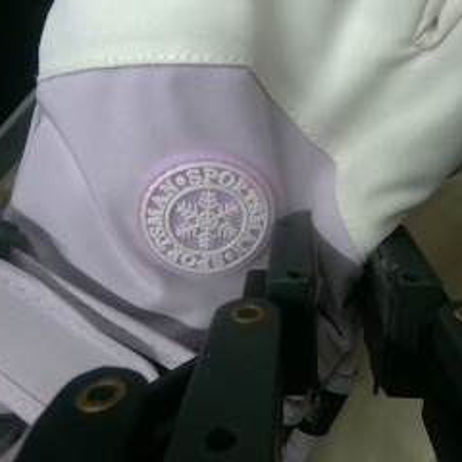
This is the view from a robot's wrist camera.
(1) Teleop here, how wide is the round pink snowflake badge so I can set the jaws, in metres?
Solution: 0.028 m.
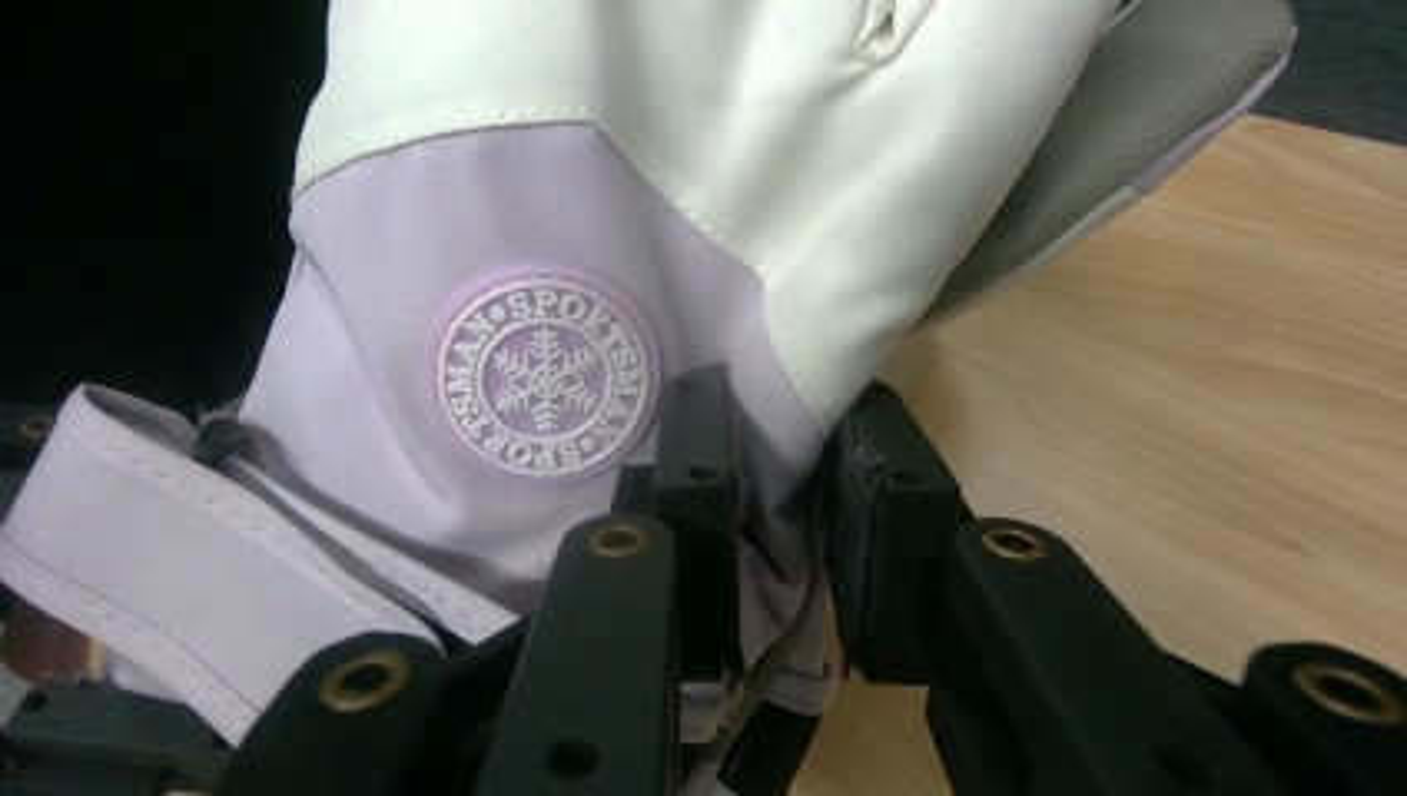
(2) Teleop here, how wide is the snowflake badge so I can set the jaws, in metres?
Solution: 0.027 m.
